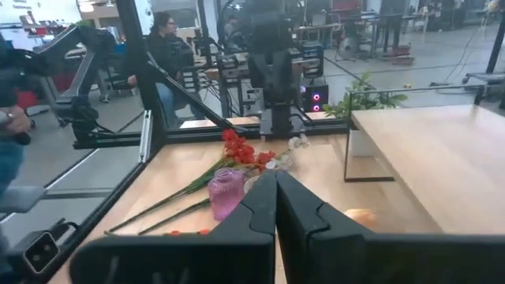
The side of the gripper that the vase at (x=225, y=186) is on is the left.
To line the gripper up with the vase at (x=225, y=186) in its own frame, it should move 0.053 m to the left and 0.159 m down.
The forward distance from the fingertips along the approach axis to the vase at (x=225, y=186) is 0.265 m.
